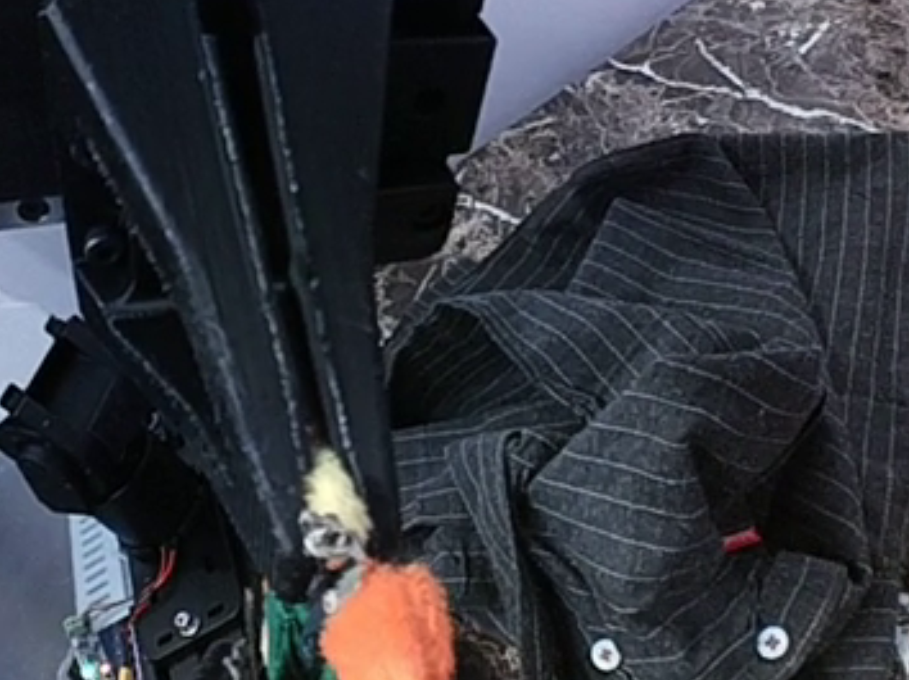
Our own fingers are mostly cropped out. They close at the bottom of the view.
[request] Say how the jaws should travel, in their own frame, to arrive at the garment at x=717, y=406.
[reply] Right 11.0 centimeters, down 6.5 centimeters, forward 13.5 centimeters
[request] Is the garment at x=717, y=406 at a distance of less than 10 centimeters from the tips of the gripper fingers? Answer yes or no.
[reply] No
